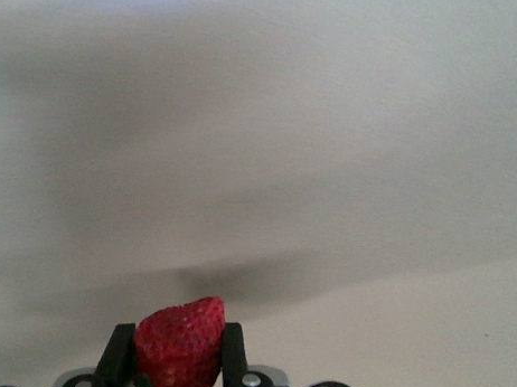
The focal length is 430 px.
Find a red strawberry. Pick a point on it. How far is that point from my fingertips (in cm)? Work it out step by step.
Where the fingertips would meet: pixel (178, 346), depth ≈ 16.4 cm
Red strawberry: pixel (177, 340), depth ≈ 13.2 cm
Ahead = object depth - fingertip depth = 13.2 - 16.4 = -3.2 cm
Right of the fingertips ≈ 0.2 cm
Down from the fingertips ≈ -1.3 cm
Straight-line distance = √(ahead² + right² + down²) = √((-3.2)² + 0.2² + (-1.3)²) = 3.5 cm
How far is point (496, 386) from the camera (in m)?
0.210
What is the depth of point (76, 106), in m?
0.147
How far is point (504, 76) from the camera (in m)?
0.145
